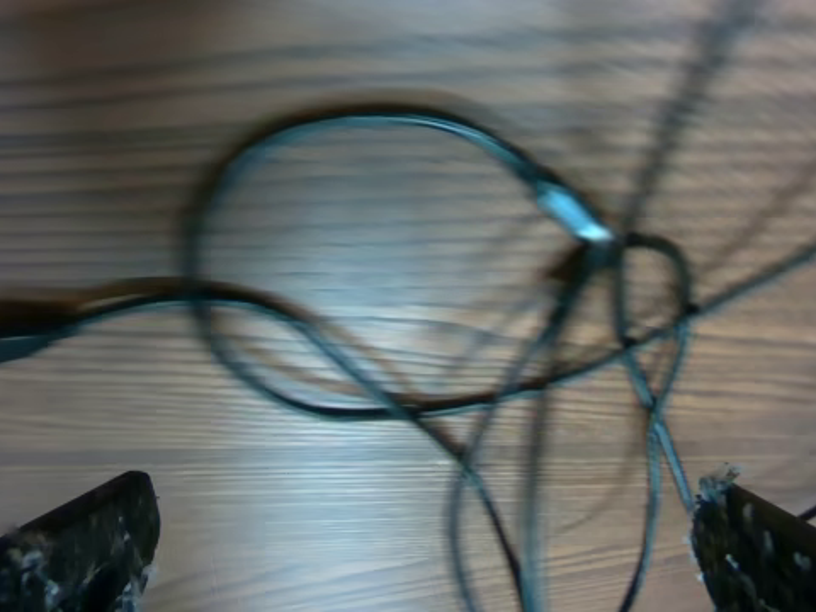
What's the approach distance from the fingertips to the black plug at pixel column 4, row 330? 7.9 cm
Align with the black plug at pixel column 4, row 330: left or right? Left
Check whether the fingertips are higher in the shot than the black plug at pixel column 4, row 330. No
